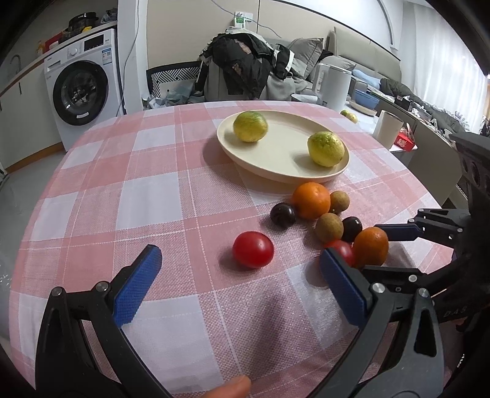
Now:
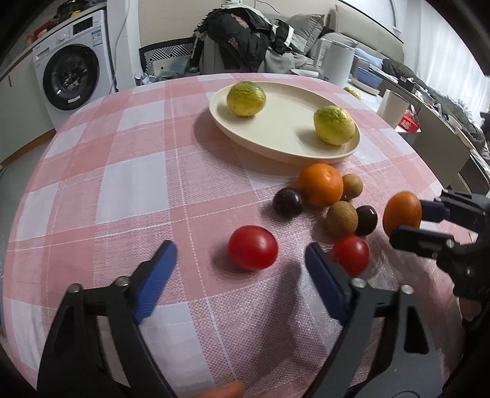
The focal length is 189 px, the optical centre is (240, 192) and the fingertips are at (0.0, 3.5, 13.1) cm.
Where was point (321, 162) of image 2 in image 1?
[312, 181]
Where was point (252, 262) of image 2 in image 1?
[252, 261]
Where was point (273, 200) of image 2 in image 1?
[270, 214]
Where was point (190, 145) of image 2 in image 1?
[200, 167]
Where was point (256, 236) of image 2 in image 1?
[256, 239]
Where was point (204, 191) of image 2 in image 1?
[212, 206]
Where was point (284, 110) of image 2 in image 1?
[282, 136]
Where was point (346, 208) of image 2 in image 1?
[331, 218]
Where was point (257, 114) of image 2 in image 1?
[259, 140]
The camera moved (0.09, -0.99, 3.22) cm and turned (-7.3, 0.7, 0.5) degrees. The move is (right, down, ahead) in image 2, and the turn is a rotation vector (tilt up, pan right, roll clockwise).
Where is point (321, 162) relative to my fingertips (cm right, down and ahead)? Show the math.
Match in image 1: (312, 181)
Lens distortion: too large to triangulate
Estimated depth ~ 17.1 cm
Right of the camera ~ 7.9 cm
Down from the camera ~ -3.0 cm
From the fingertips = (right, down, depth) - fingertips = (7.9, -3.0, 17.1) - (0.0, 3.5, 13.1) = (7.9, -6.5, 4.0) cm
If I closed now, would that point be between the fingertips? no
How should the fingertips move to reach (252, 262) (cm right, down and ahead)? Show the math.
Match in image 1: (252, 261)
Lens distortion: small
With the camera's turn undone = (252, 261) rotated by (7.3, -0.7, -0.5) degrees = (250, 235)
Disparity in y = 235 - 262 = -27 px
Pixels from centre = 235 - 192 = 43 px
Depth = (focal length * move down - pixels from centre * move ahead) / disparity = (189 * (-0.99) - 43 * 3.22) / (-27) = (-187.11 - 138.46) / (-27) = -325.57 / (-27) = 12.1 cm
Right of the camera ~ 0.8 cm
Down from the camera ~ 4.7 cm
From the fingertips = (right, down, depth) - fingertips = (0.8, 4.7, 12.1) - (0.0, 3.5, 13.1) = (0.8, 1.2, -1.0) cm
If I closed now, would that point be between the fingertips? yes
